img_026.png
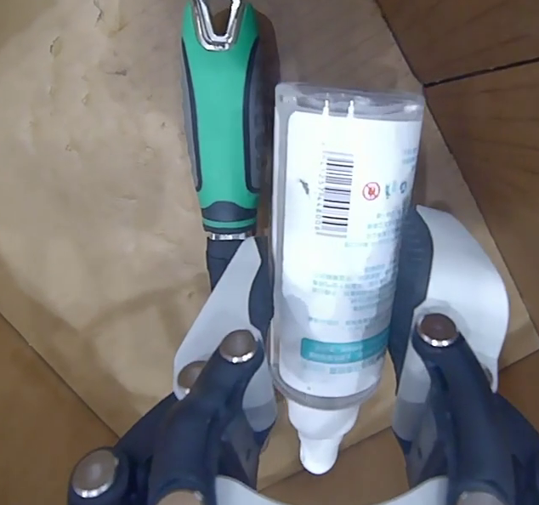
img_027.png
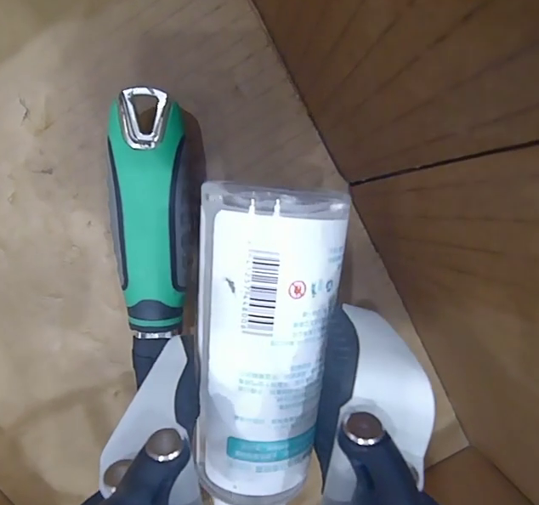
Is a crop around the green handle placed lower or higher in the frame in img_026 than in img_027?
higher
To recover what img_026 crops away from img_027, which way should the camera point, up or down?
up
